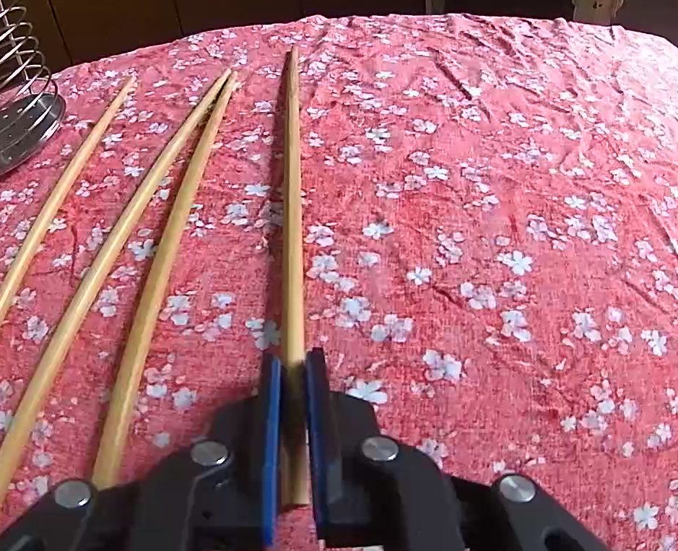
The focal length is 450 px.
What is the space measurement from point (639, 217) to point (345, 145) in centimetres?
14.5

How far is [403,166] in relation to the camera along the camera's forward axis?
191 mm

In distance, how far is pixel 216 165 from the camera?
0.631 feet

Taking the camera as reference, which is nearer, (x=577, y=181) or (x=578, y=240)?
(x=578, y=240)

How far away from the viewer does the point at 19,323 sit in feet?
0.450

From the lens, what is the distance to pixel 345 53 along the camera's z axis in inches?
10.39

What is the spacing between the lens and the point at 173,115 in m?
0.220

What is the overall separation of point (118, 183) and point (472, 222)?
0.158 meters

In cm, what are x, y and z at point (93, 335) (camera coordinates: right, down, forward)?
(-8.4, 2.2, 13.6)

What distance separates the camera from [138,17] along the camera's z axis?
105.0cm

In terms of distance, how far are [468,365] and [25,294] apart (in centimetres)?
16.7

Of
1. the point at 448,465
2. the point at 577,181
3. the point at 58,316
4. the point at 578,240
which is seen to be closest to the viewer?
the point at 448,465

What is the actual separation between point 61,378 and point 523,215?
0.185 metres

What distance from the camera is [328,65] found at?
9.88 inches

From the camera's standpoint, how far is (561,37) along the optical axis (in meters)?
0.302

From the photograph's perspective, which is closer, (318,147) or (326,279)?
(326,279)

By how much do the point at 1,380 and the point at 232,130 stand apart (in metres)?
0.157

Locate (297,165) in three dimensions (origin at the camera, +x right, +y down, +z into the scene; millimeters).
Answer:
(-17, -47, 186)

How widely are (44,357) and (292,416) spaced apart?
0.087m

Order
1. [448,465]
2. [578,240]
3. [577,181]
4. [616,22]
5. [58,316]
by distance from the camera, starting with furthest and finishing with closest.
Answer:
[616,22] > [577,181] > [578,240] > [58,316] > [448,465]

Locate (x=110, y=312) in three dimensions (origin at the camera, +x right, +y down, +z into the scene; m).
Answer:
(-0.080, 0.014, 0.142)

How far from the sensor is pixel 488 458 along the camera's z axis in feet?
0.371

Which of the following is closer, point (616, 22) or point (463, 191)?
point (463, 191)
